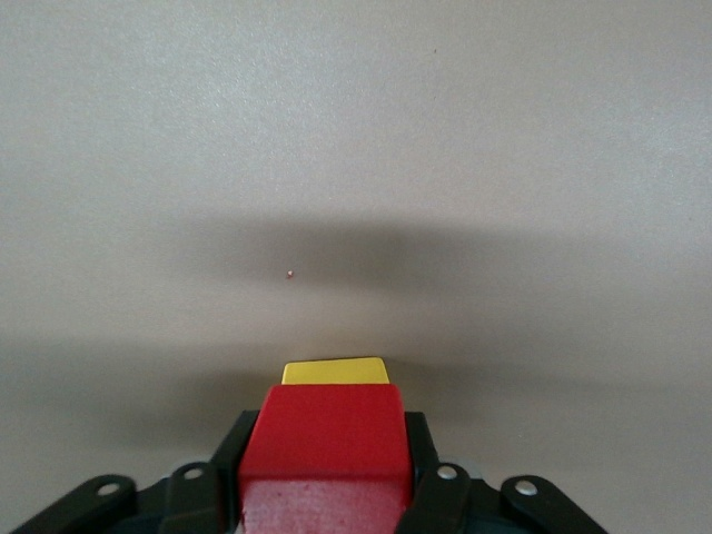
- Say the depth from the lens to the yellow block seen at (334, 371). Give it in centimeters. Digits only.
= 21.1
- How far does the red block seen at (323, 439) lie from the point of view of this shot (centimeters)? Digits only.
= 13.7
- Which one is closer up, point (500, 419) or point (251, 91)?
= point (251, 91)
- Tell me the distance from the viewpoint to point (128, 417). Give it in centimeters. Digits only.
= 21.7
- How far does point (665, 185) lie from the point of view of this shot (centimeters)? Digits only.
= 21.2
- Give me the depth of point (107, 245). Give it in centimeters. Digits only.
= 19.6
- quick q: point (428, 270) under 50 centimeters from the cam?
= yes
